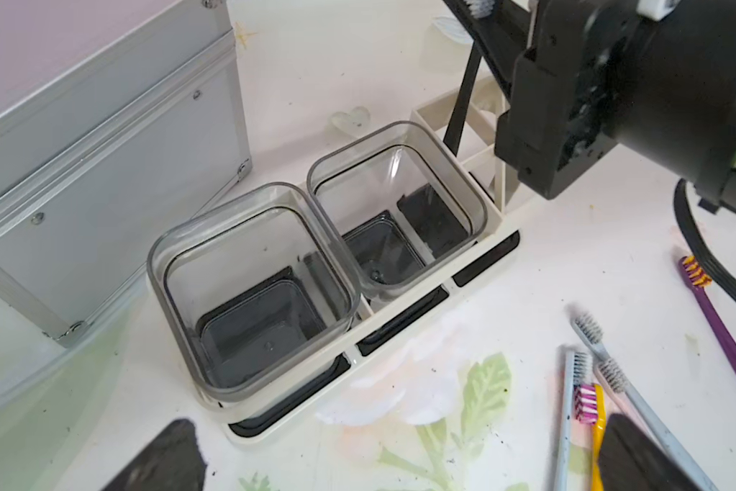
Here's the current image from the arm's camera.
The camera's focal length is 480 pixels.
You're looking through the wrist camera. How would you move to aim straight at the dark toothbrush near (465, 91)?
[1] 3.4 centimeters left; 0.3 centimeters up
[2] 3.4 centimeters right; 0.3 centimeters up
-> 2
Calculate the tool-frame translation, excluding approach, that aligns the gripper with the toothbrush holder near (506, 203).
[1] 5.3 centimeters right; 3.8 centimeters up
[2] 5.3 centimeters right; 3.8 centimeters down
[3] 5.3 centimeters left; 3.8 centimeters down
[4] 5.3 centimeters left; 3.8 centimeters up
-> 2
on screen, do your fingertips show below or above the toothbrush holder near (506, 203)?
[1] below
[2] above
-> 1
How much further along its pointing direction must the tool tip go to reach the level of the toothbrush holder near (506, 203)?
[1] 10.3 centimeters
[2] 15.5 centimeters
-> 2
